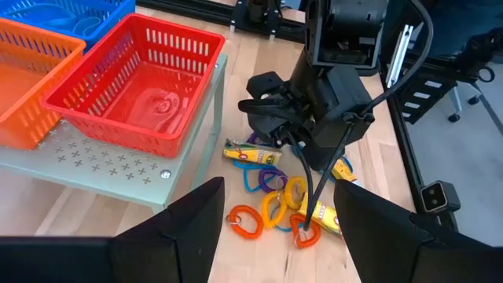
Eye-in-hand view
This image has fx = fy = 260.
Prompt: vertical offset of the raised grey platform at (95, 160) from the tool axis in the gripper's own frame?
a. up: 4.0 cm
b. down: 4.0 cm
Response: b.

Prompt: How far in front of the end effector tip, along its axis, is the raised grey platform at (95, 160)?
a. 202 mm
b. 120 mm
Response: b.

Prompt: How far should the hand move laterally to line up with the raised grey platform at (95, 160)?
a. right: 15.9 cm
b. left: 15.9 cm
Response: b.

